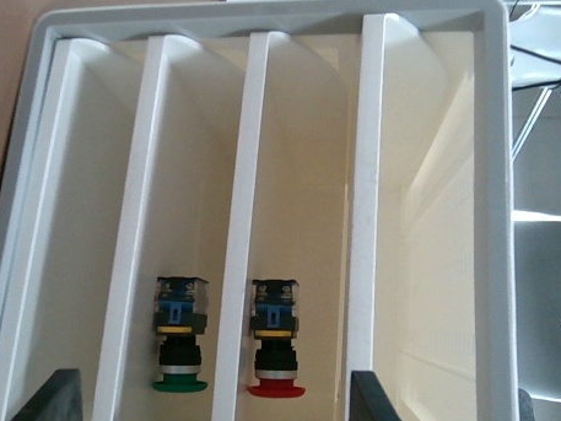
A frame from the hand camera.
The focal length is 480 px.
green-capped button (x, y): (181,336)
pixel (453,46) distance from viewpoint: 297 mm
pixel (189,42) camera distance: 305 mm
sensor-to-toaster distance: not found
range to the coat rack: no coat rack visible
